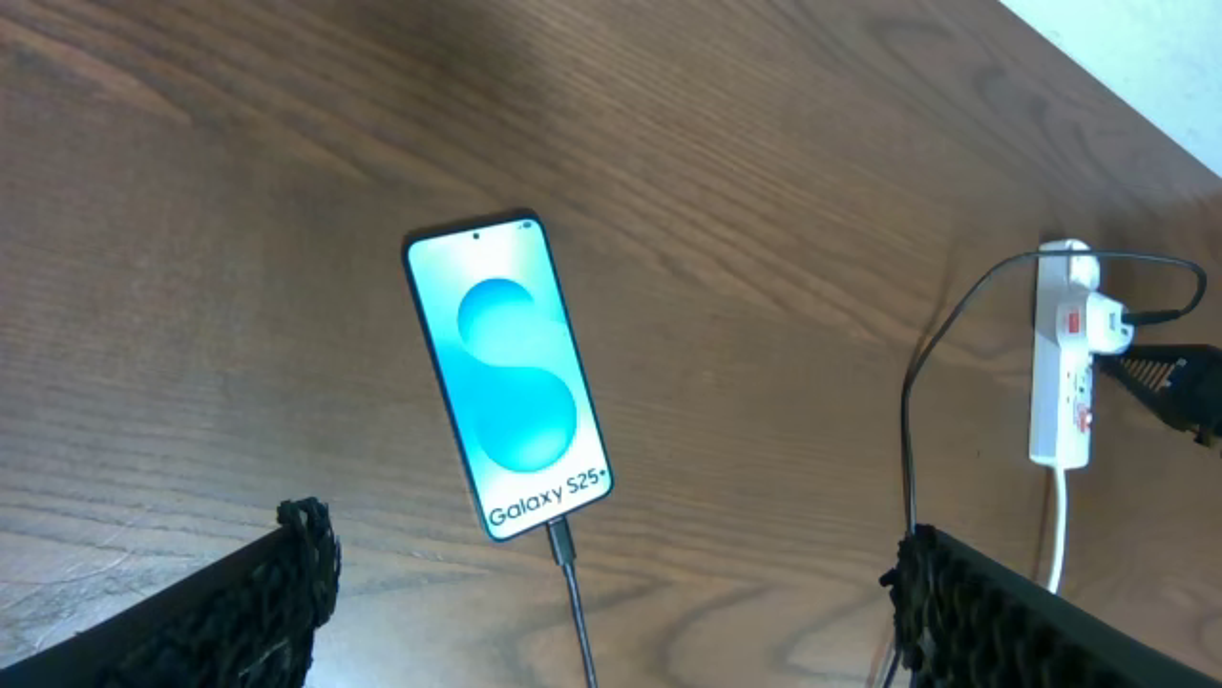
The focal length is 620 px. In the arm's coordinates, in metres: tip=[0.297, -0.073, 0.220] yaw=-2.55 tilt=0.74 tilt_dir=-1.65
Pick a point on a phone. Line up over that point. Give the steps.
Phone: at (508, 375)
Where the gripper would land: (376, 455)
Error right in the image ≈ 0.061 m
Error up in the image ≈ 0.039 m
Image right, in the arm's axes = (cos(yaw), sin(yaw)) = (cos(-2.55), sin(-2.55)) = (-0.830, -0.558)
Image up, in the arm's axes = (-sin(yaw), cos(yaw)) = (0.558, -0.830)
Move = error right × image right + error up × image up = 0.061 × (-0.830, -0.558) + 0.039 × (0.558, -0.830) = (-0.029, -0.066) m
New position = tip + move = (0.297, -0.073) + (-0.029, -0.066) = (0.268, -0.139) m
Length of the move = √((-0.029)² + (-0.066)²) = 0.072 m
Lined up before moving (within 0.02 m)? 0.072 ≥ 0.02, so no
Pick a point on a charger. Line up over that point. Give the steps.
Charger: at (560, 543)
Where the gripper would land: (376, 455)
Error right in the image ≈ 0.095 m
Error up in the image ≈ -0.049 m
Image right, in the arm's axes = (cos(yaw), sin(yaw)) = (cos(-2.55), sin(-2.55)) = (-0.830, -0.558)
Image up, in the arm's axes = (-sin(yaw), cos(yaw)) = (0.558, -0.830)
Move = error right × image right + error up × image up = 0.095 × (-0.830, -0.558) + (-0.049) × (0.558, -0.830) = (-0.106, -0.012) m
New position = tip + move = (0.297, -0.073) + (-0.106, -0.012) = (0.191, -0.085) m
Length of the move = √((-0.106)² + (-0.012)²) = 0.107 m
Lined up before moving (within 0.02 m)? 0.107 ≥ 0.02, so no
